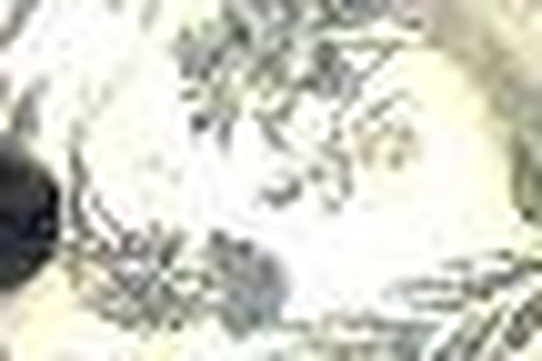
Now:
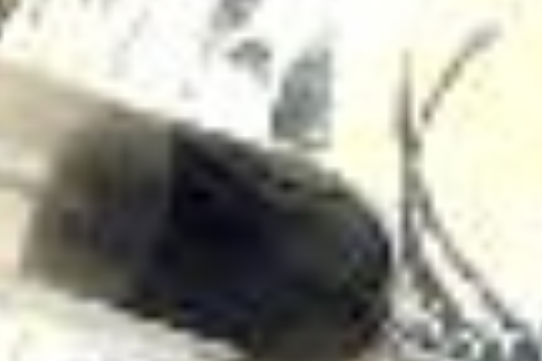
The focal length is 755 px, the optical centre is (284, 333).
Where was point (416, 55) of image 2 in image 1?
[92, 82]
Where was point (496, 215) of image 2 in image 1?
[118, 174]
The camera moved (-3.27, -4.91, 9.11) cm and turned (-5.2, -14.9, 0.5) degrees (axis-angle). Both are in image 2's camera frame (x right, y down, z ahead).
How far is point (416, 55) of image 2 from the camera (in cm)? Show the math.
In image 1: (92, 82)
Lens distortion: too large to triangulate
Depth by eye ~ 17.0 cm
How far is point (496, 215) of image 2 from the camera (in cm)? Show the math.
In image 1: (118, 174)
Lens distortion: small
Corrected for the turn = (118, 174) rotated by (5.2, 14.9, -0.5) degrees = (314, 106)
Disparity in x = 314 - 496 = -182 px
Pixels from centre = 314 - 284 = 30 px
Depth = (focal length * move right - pixels from centre * move ahead) / disparity = (755 * (-3.27) - 30 * 9.11) / (-182) = (-2468.85 - 273.3) / (-182) = -2742.15 / (-182) = 15.1 cm
